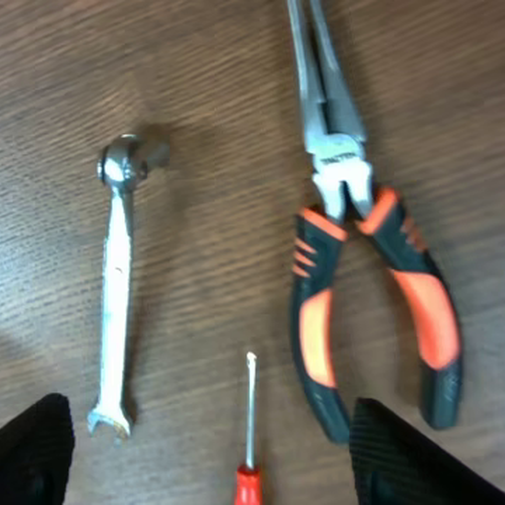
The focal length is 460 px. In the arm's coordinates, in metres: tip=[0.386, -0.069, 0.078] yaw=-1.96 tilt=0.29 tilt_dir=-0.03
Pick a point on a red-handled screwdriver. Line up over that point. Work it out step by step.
Red-handled screwdriver: pixel (247, 472)
Where the gripper would land: (234, 303)
Error right in the picture ≈ 0.006 m
Error up in the picture ≈ -0.070 m
Picture right, in the arm's axes = (cos(yaw), sin(yaw)) = (cos(-1.96), sin(-1.96)) = (-0.379, -0.925)
Picture up, in the arm's axes = (-sin(yaw), cos(yaw)) = (0.925, -0.379)
Move = error right · picture right + error up · picture up = 0.006 · (-0.379, -0.925) + (-0.070) · (0.925, -0.379) = (-0.067, 0.021) m
New position = tip + move = (0.386, -0.069) + (-0.067, 0.021) = (0.319, -0.048) m
Length of the move = √((-0.067)² + 0.021²) = 0.070 m
Lined up before the move (within 0.02 m)? 0.070 ≥ 0.02, so no
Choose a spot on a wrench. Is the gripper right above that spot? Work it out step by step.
Wrench: pixel (135, 153)
Where the gripper would land: (234, 303)
Error right in the picture ≈ -0.031 m
Error up in the picture ≈ 0.057 m
Picture right, in the arm's axes = (cos(yaw), sin(yaw)) = (cos(-1.96), sin(-1.96)) = (-0.379, -0.925)
Picture up, in the arm's axes = (-sin(yaw), cos(yaw)) = (0.925, -0.379)
Move = error right · picture right + error up · picture up = -0.031 · (-0.379, -0.925) + 0.057 · (0.925, -0.379) = (0.064, 0.007) m
New position = tip + move = (0.386, -0.069) + (0.064, 0.007) = (0.450, -0.062) m
Length of the move = √(0.064² + 0.007²) = 0.064 m
Lined up (within 0.02 m)? 0.064 ≥ 0.02, so no
